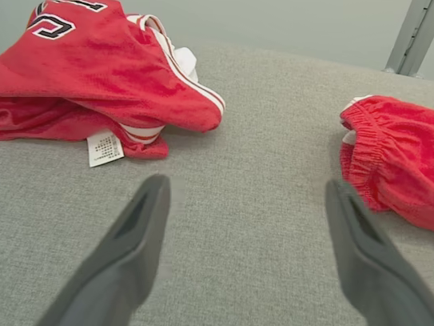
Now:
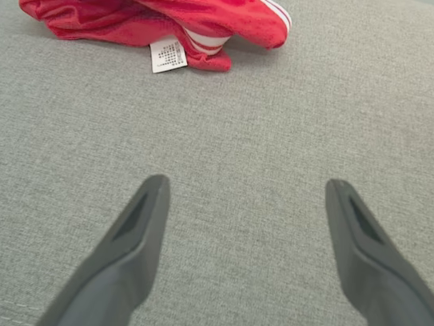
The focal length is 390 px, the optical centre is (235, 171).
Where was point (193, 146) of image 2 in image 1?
hidden
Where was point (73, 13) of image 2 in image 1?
[7, 115]
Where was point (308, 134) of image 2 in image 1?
[246, 215]
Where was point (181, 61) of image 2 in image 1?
[118, 153]
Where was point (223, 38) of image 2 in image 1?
[157, 128]
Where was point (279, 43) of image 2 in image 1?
[213, 126]
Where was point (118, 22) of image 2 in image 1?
[54, 119]
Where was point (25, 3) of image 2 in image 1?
out of view
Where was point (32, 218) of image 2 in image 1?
out of view
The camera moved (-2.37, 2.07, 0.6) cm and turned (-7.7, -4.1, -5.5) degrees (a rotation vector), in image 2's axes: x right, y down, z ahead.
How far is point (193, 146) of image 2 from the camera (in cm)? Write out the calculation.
Same point in image 1: hidden, so can't triangulate
Estimated depth ≈ 24.8 cm
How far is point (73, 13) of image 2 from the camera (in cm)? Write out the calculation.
Same point in image 1: (7, 115)
Lens distortion: small
Without the rotation = (7, 115) rotated by (7.7, 4.1, 5.5) degrees = (45, 43)
Parallax in y = 43 - 13 = 30 px
Pixels from centre = 43 - 171 = -128 px
Depth = (focal length * move down - pixels from centre * move ahead) / parallax = (390 * 2.07 - (-128) * 0.6) / 30 = (807.3 - (-76.8)) / 30 = 884.1 / 30 = 29.5 cm
